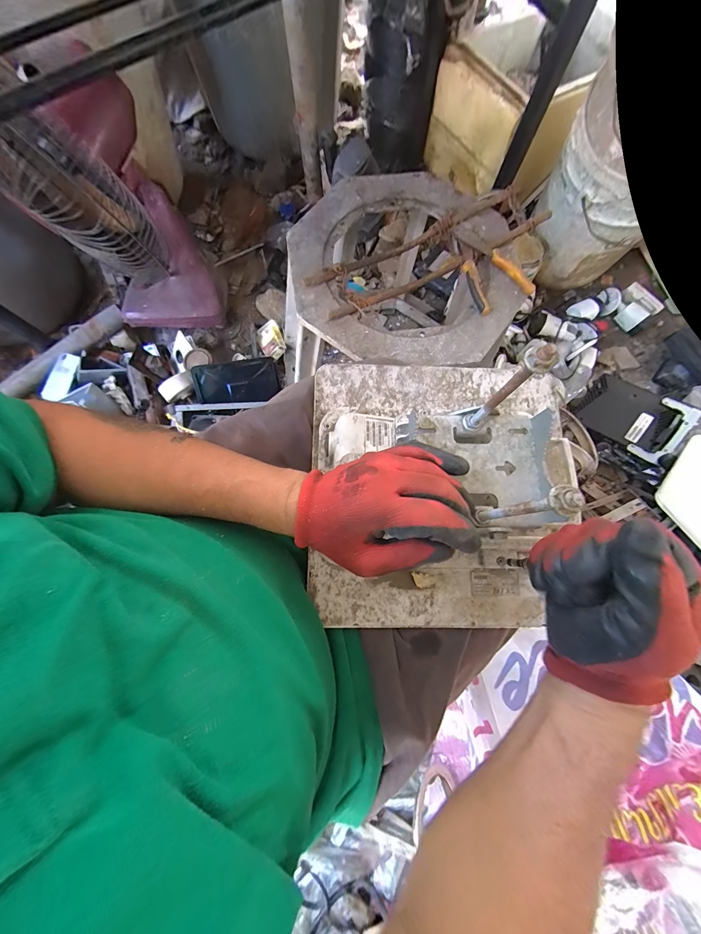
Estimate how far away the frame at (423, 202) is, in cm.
54.0
